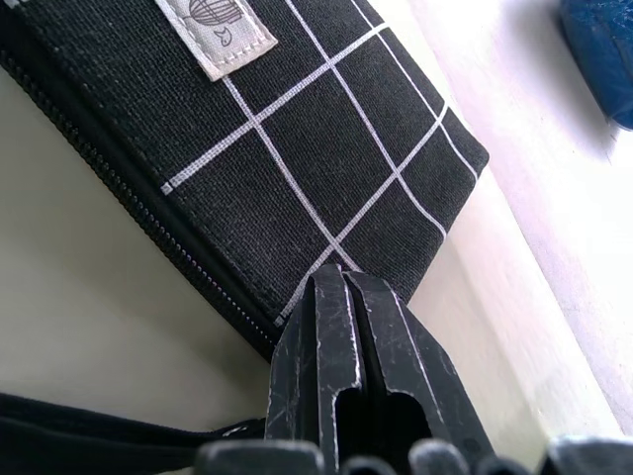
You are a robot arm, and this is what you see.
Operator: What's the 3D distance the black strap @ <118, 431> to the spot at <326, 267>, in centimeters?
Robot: Approx. 5.4 centimeters
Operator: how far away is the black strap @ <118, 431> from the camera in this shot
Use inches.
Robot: Approx. 3.0 inches
